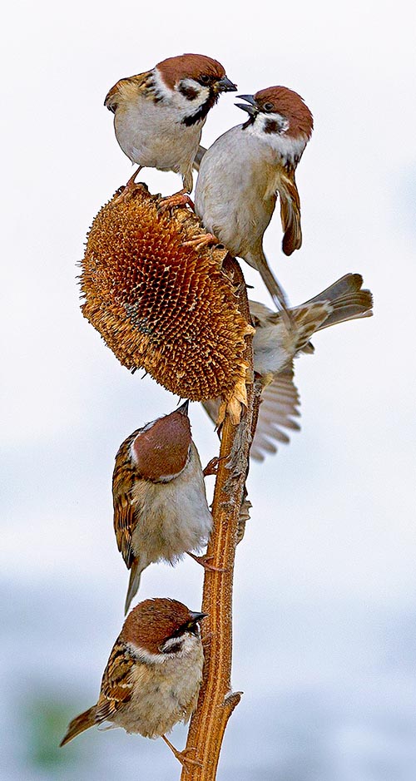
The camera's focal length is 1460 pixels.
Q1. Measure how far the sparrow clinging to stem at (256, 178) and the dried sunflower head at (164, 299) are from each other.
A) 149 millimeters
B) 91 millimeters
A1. B

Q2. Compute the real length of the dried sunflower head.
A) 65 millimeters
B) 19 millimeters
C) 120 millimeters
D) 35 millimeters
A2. C

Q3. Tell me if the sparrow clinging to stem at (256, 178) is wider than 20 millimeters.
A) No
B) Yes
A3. B

